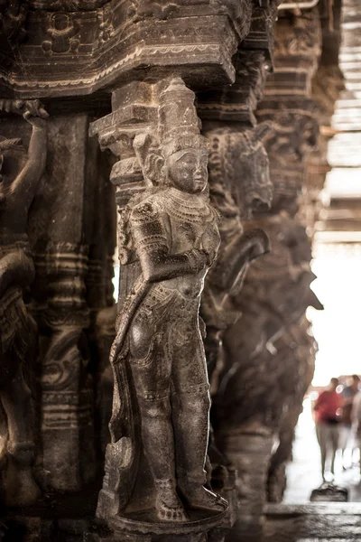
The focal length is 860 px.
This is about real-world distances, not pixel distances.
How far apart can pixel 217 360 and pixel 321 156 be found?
5.49m

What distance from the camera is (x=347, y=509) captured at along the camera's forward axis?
5848 millimetres

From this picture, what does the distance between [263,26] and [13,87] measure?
61.8 inches

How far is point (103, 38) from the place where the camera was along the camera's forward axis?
496 centimetres

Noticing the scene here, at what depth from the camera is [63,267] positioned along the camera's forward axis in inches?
206

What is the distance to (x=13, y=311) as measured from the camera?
4867 millimetres

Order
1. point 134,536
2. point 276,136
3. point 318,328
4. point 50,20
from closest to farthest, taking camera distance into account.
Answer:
point 134,536, point 50,20, point 276,136, point 318,328

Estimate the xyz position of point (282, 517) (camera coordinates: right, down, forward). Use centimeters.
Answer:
(70, 169, 589)

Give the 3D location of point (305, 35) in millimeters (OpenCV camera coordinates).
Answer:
(1169, -2199, 8023)

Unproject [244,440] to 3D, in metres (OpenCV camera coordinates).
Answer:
(0.65, 1.74, 8.80)

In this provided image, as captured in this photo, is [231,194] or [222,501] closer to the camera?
[222,501]

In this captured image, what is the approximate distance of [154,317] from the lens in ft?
14.1

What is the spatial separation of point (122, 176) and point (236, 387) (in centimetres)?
453

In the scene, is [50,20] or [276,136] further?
[276,136]

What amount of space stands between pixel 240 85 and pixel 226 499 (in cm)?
257

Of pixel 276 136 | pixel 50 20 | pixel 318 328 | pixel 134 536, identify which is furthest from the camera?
pixel 318 328

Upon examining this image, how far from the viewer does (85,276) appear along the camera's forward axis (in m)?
5.44

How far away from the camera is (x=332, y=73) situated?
33.1ft

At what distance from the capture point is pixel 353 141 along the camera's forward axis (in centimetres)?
1247

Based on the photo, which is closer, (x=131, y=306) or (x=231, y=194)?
(x=131, y=306)

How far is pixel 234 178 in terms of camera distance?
19.0ft

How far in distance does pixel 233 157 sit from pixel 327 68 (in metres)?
4.80

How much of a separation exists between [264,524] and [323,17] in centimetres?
495
